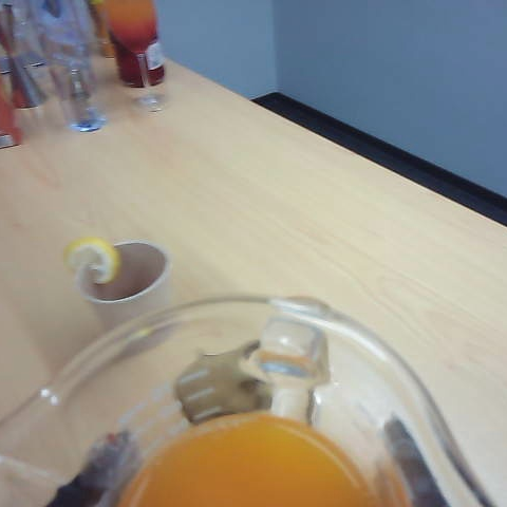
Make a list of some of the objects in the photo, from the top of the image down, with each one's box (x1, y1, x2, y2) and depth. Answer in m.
clear drinking glass: [105, 0, 164, 112], 0.772 m
clear drinking glass: [31, 0, 107, 132], 0.740 m
dark red bottle: [110, 33, 165, 88], 0.899 m
lemon slice: [64, 237, 120, 284], 0.411 m
white paper cup: [76, 241, 171, 331], 0.456 m

